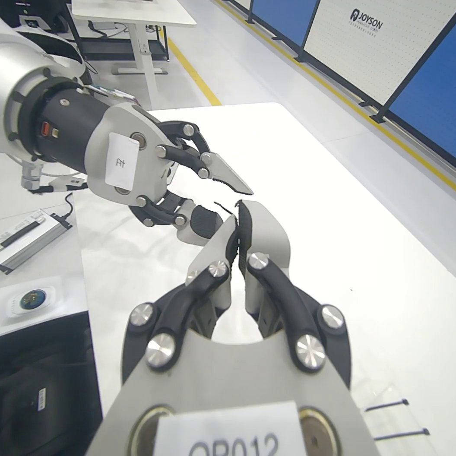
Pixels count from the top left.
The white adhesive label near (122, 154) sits 14 centimetres from the camera.
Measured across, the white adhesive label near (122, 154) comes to 2 centimetres.
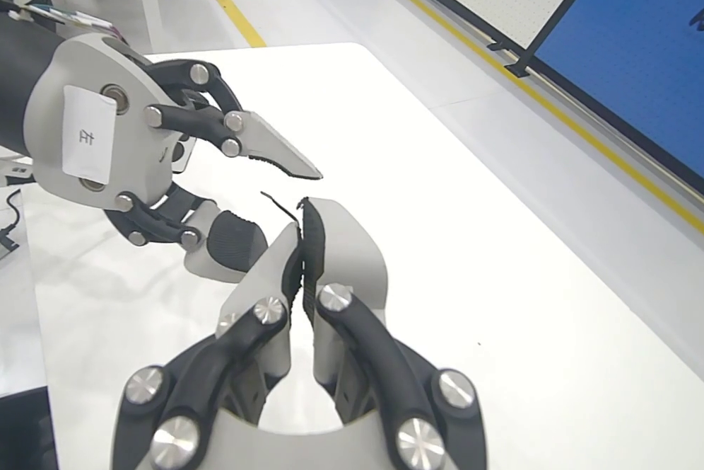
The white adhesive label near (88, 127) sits 13 centimetres from the camera.
